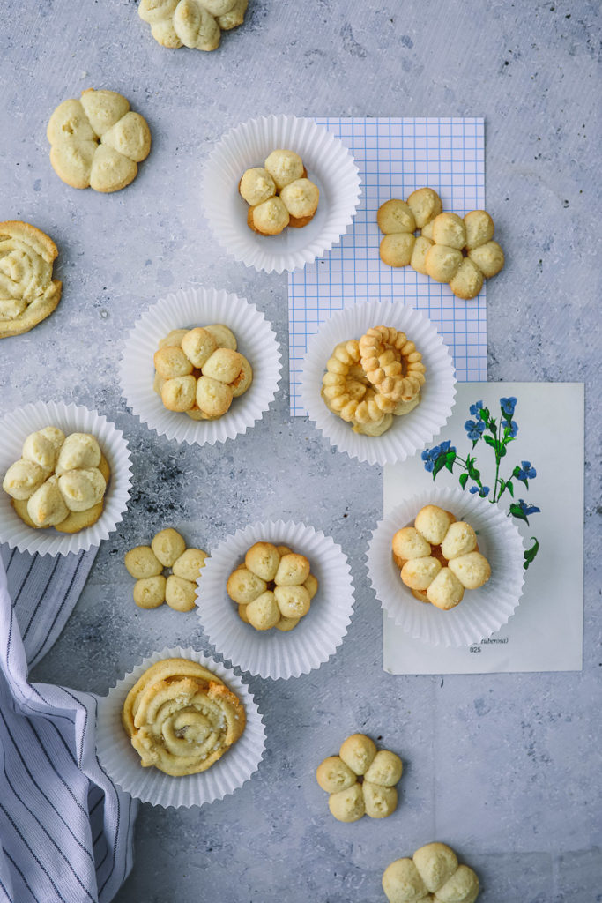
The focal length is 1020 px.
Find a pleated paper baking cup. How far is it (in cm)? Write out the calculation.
Pixel: (187, 784)
Edges: (97, 739), (263, 750)
Apparent span = √((263 - 97)² + (750 - 739)²) = 166 px
Physical span ≈ 7.4 cm
Depth = focal length × physical span / apparent span = 1020 × 7.4 / 166 = 45.5 cm
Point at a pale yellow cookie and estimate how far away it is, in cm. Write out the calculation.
Pixel: (98, 141)
Edges: (55, 110), (137, 171)
Apparent span = √((137 - 55)² + (171 - 110)²) = 102 px
Physical span ≈ 4.6 cm
Depth = focal length × physical span / apparent span = 1020 × 4.6 / 102 = 46.0 cm
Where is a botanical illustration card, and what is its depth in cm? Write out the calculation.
Pixel: (534, 496)
Edges: (501, 670), (518, 383)
Apparent span = √((518 - 501)² + (670 - 383)²) = 288 px
Physical span ≈ 13.7 cm
Depth = focal length × physical span / apparent span = 1020 × 13.7 / 288 = 48.5 cm
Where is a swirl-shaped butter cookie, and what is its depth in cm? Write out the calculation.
Pixel: (182, 717)
Edges: (125, 699), (240, 736)
Apparent span = √((240 - 125)² + (736 - 699)²) = 121 px
Physical span ≈ 5.2 cm
Depth = focal length × physical span / apparent span = 1020 × 5.2 / 121 = 43.8 cm
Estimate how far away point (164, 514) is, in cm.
47.8
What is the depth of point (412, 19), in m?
0.480
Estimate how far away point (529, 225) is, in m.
0.485
